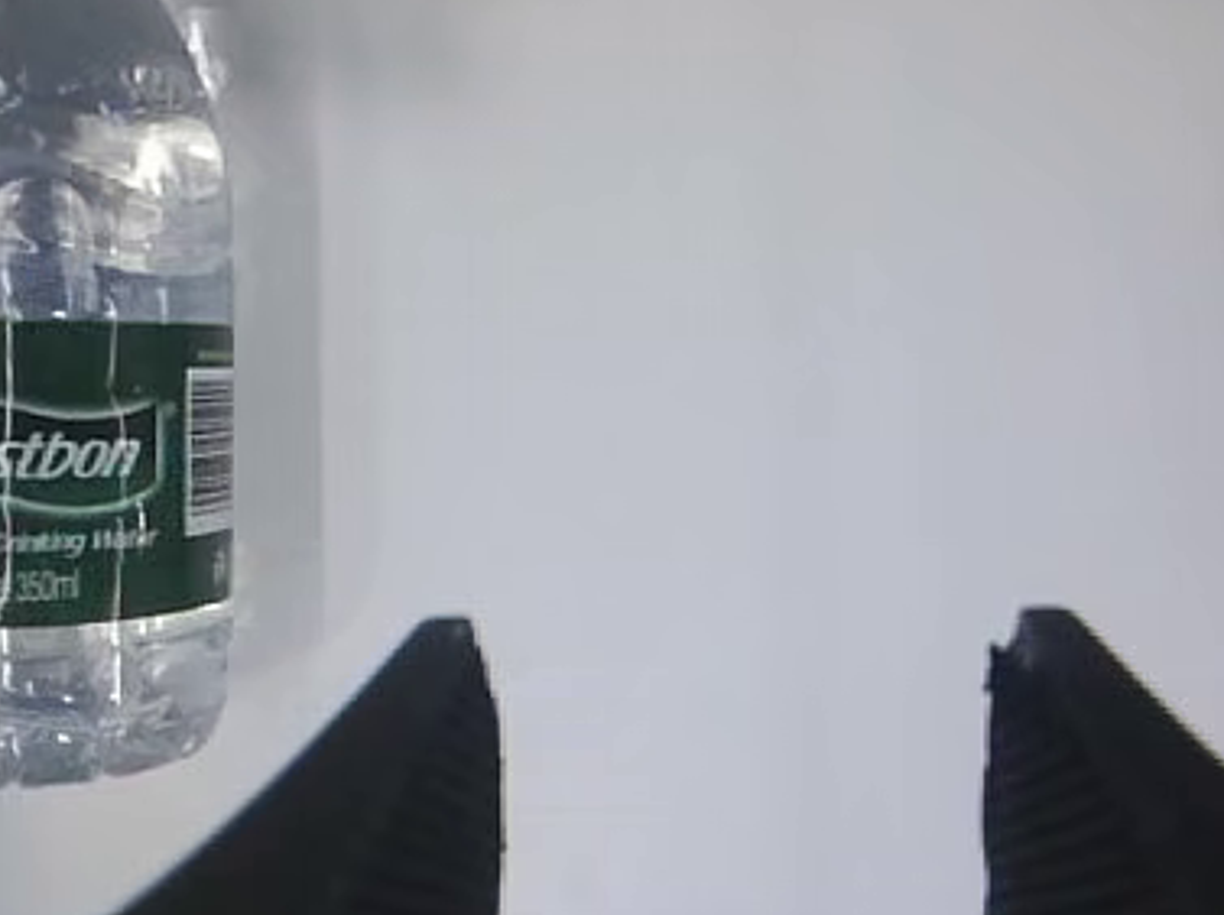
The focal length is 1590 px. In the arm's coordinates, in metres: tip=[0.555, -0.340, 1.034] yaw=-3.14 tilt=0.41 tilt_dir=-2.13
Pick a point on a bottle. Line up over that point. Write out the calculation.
Bottle: at (56, 306)
Going straight down, the gripper lands at: (476, 349)
Offset right in the picture ≈ -0.077 m
Offset up in the picture ≈ 0.015 m
Picture right, in the arm's axes = (cos(yaw), sin(yaw)) = (cos(-3.14), sin(-3.14)) = (-1.000, -0.002)
Picture up, in the arm's axes = (-sin(yaw), cos(yaw)) = (0.002, -1.000)
Move = offset right × picture right + offset up × picture up = -0.077 × (-1.000, -0.002) + 0.015 × (0.002, -1.000) = (0.077, -0.015) m
Goal = tip + move = (0.555, -0.340) + (0.077, -0.015) = (0.632, -0.355) m
Length of the move = √(0.077² + (-0.015)²) = 0.078 m
Lined up before the move (within 0.02 m)? 0.078 ≥ 0.02, so no
